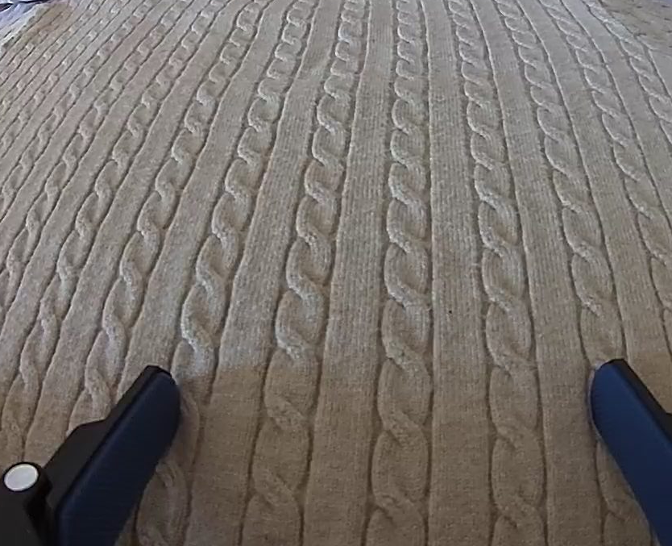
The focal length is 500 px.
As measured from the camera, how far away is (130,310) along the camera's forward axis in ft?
0.445

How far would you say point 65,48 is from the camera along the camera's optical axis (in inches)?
10.10

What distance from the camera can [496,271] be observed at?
134 mm

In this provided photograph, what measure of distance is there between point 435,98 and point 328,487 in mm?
148

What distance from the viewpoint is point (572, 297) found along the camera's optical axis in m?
0.126

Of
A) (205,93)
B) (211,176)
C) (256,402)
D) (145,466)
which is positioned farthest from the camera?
(205,93)

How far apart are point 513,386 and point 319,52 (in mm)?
174

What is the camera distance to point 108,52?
24.0cm

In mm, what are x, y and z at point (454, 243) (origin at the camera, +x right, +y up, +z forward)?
(34, 9, 141)

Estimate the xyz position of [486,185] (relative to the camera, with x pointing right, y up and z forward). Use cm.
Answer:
(4.9, 2.8, 15.3)

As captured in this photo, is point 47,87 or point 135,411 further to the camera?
point 47,87

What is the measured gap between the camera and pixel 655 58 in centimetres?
19.9

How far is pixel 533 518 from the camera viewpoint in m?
0.094

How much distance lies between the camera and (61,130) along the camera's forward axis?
0.197m

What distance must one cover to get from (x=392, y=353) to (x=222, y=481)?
52 mm

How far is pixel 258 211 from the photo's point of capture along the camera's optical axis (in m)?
0.155

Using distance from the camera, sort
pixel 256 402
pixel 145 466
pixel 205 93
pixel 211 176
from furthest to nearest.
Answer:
pixel 205 93
pixel 211 176
pixel 256 402
pixel 145 466

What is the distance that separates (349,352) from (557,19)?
220mm

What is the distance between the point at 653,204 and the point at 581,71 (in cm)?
8.7

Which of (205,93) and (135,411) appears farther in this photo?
(205,93)

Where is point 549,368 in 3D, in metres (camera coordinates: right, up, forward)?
(0.053, -0.025, 0.115)

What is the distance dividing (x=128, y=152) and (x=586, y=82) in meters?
0.198
